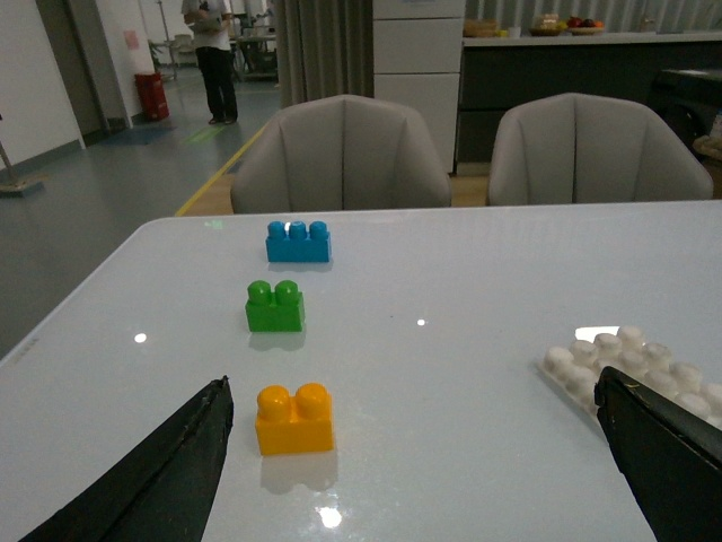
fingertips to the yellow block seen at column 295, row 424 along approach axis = 18.6 centimetres
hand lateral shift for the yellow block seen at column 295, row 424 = left 6.3 centimetres
